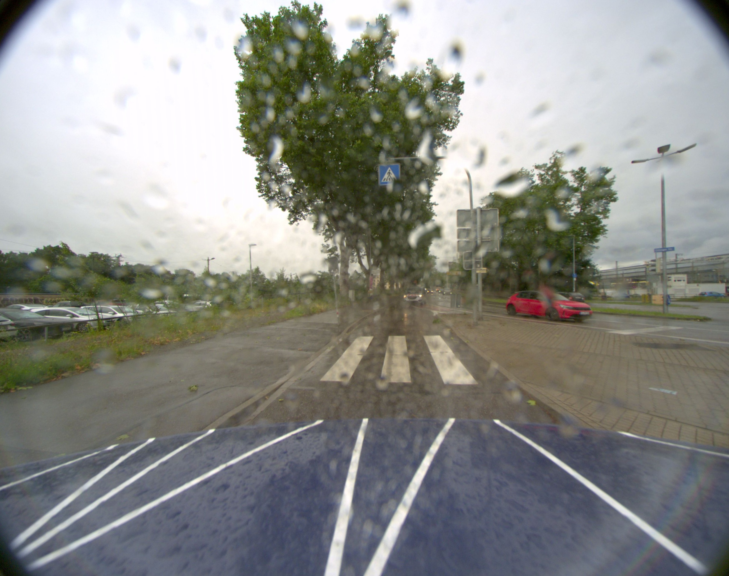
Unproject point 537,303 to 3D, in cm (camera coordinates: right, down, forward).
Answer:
(856, 65, 1279)

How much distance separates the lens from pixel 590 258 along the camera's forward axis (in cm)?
3842

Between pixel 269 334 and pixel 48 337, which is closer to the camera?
pixel 269 334

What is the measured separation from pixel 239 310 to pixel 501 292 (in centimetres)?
5943

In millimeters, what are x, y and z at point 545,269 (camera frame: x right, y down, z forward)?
(27098, -3277, 38690)

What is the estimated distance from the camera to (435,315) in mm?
13244

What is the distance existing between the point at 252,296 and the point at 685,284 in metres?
94.8

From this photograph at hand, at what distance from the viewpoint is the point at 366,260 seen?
34.2m

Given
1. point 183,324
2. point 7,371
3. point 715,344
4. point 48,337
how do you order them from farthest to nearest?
point 48,337
point 183,324
point 715,344
point 7,371

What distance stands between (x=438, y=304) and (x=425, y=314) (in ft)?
31.1

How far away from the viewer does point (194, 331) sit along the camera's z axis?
9157mm

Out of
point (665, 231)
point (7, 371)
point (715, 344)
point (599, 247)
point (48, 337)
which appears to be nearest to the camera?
point (7, 371)

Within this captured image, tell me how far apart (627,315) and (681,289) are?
77051mm

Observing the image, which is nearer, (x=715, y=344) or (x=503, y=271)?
(x=715, y=344)

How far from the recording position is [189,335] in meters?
8.31

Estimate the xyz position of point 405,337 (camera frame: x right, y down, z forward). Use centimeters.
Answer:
(125, 144, 801)

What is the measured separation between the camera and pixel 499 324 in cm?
935

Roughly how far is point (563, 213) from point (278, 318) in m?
42.8

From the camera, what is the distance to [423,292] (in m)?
24.2

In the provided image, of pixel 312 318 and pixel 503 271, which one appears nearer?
pixel 312 318

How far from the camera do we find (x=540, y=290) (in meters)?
41.9

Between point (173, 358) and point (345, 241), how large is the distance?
19.8 metres

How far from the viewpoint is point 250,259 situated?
1819cm
